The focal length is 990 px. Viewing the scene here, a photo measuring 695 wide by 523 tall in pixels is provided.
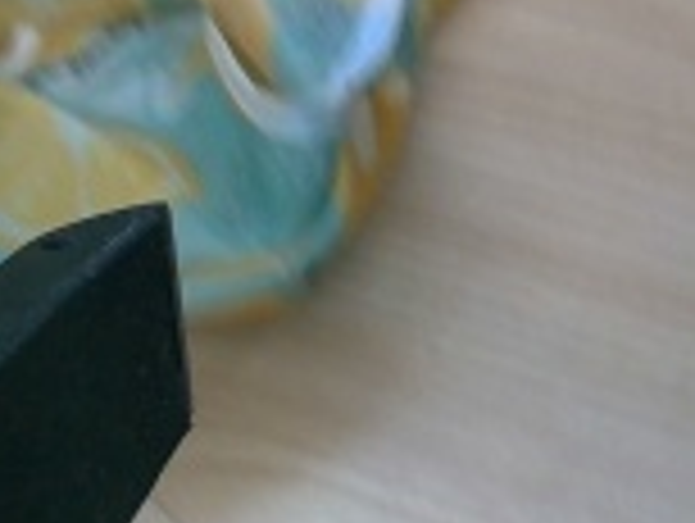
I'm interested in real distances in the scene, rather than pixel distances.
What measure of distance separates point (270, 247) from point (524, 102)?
0.289ft

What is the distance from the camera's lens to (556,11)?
26.4 centimetres

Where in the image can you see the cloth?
(15, 88)

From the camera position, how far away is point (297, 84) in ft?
0.628

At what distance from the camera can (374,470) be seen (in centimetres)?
20.5

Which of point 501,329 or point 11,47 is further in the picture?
point 11,47

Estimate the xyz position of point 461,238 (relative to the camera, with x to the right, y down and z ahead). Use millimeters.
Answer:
(27, -5, 230)

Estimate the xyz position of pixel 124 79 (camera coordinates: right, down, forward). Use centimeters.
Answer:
(-4.8, -4.1, 23.2)

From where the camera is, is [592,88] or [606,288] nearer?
[606,288]

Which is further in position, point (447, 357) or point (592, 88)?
point (592, 88)

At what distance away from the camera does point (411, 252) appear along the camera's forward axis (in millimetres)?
230

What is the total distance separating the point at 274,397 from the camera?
0.217 meters

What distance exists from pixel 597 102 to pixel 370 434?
102mm

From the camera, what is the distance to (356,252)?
0.763ft

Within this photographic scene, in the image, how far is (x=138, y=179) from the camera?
210mm

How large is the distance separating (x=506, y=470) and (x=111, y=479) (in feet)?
0.417

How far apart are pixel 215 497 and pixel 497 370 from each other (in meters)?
0.061

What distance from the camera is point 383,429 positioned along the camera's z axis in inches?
8.23
